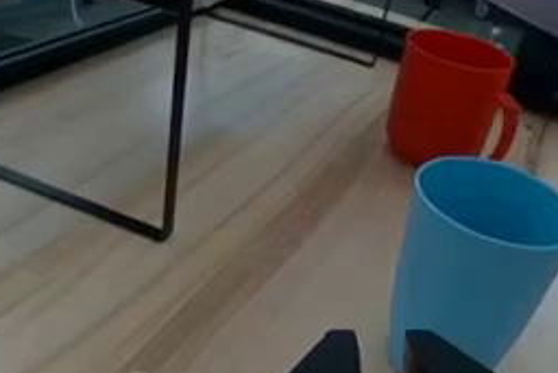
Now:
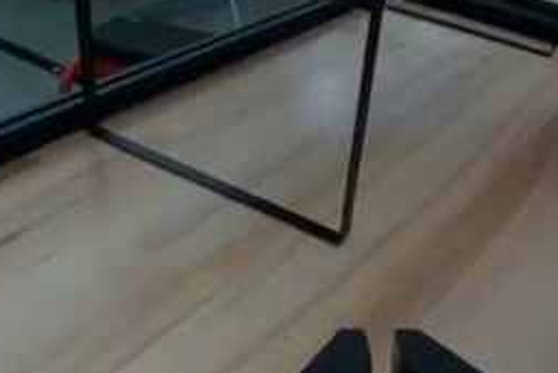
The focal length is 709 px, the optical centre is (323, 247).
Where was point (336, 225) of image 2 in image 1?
[159, 223]
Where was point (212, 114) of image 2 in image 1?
[36, 118]
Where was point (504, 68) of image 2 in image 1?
[329, 77]
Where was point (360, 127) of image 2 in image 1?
[176, 126]
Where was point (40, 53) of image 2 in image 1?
out of view
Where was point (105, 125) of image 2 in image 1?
out of view
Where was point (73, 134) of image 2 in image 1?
out of view
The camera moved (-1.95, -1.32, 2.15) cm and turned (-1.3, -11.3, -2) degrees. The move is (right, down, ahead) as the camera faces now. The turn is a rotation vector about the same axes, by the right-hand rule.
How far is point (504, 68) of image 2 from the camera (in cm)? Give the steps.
In image 1: (329, 77)
Lens distortion: small
Without the rotation = (329, 77) rotated by (1.3, 11.3, 2) degrees = (478, 59)
Parallax in x = 478 - 504 = -26 px
Pixels from centre = 478 - 323 = 155 px
Depth = (focal length * move right - pixels from centre * move ahead) / parallax = (709 * (-1.95) - 155 * 2.15) / (-26) = (-1382.55 - 333.25) / (-26) = -1715.8 / (-26) = 66.0 cm
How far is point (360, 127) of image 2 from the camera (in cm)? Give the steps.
In image 1: (176, 126)
Lens distortion: small
Without the rotation = (176, 126) rotated by (1.3, 11.3, 2) degrees = (322, 109)
Parallax in x = 322 - 360 = -38 px
Pixels from centre = 322 - 323 = -1 px
Depth = (focal length * move right - pixels from centre * move ahead) / parallax = (709 * (-1.95) - (-1) * 2.15) / (-38) = (-1382.55 - (-2.15)) / (-38) = -1380.4 / (-38) = 36.3 cm
